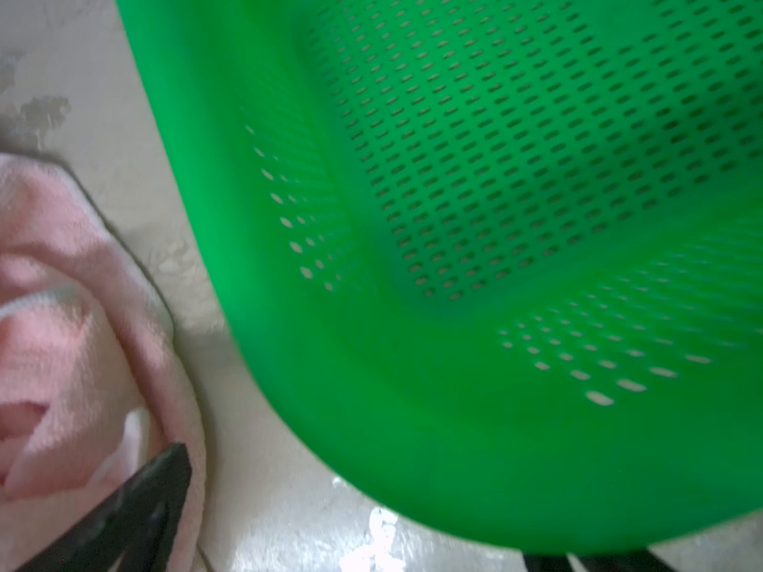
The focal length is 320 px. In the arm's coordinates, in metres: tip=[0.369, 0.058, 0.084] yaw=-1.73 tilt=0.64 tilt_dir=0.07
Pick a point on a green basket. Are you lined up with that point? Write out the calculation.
Green basket: pixel (496, 197)
Spot straight below the gripper: (365, 411)
Gap right in the image ≈ 0.067 m
Gap up in the image ≈ 0.098 m
Image right, in the arm's axes = (cos(yaw), sin(yaw)) = (cos(-1.73), sin(-1.73)) = (-0.159, -0.987)
Image up, in the arm's axes = (-sin(yaw), cos(yaw)) = (0.987, -0.159)
Move = gap right × image right + gap up × image up = 0.067 × (-0.159, -0.987) + 0.098 × (0.987, -0.159) = (0.086, -0.082) m
Goal = tip + move = (0.369, 0.058) + (0.086, -0.082) = (0.455, -0.024) m
Distance to move = √(0.086² + (-0.082)²) = 0.119 m
Lined up (within 0.02 m)? 0.119 ≥ 0.02, so no
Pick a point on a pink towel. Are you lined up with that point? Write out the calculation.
Pink towel: pixel (44, 392)
Spot straight below the gripper: (365, 411)
Gap right in the image ≈ -0.147 m
Gap up in the image ≈ 0.011 m
Image right, in the arm's axes = (cos(yaw), sin(yaw)) = (cos(-1.73), sin(-1.73)) = (-0.159, -0.987)
Image up, in the arm's axes = (-sin(yaw), cos(yaw)) = (0.987, -0.159)
Move = gap right × image right + gap up × image up = -0.147 × (-0.159, -0.987) + 0.011 × (0.987, -0.159) = (0.034, 0.143) m
Goal = tip + move = (0.369, 0.058) + (0.034, 0.143) = (0.403, 0.201) m
Distance to move = √(0.034² + 0.143²) = 0.147 m
Lined up (within 0.02 m)? 0.147 ≥ 0.02, so no
